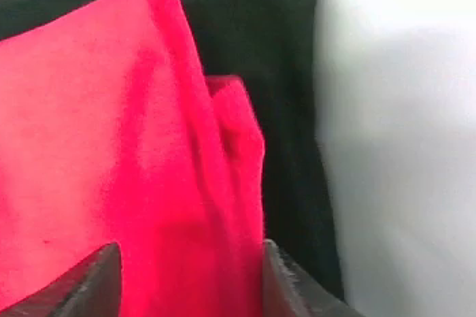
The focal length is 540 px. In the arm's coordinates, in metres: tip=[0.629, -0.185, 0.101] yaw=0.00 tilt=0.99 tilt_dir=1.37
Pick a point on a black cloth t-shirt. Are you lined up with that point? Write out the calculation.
Black cloth t-shirt: pixel (249, 17)
Where the gripper would land, going straight down: (176, 256)
Offset right in the image ≈ 0.037 m
Offset up in the image ≈ 0.094 m
Image right, in the arm's axes = (cos(yaw), sin(yaw)) = (cos(0.00), sin(0.00)) = (1.000, 0.000)
Image up, in the arm's axes = (-sin(yaw), cos(yaw)) = (0.000, 1.000)
Move = offset right × image right + offset up × image up = 0.037 × (1.000, 0.000) + 0.094 × (0.000, 1.000) = (0.037, 0.094) m
Target = tip + move = (0.629, -0.185) + (0.037, 0.094) = (0.666, -0.091) m
Distance to move = √(0.037² + 0.094²) = 0.101 m
Lined up (within 0.02 m)? 0.101 ≥ 0.02, so no
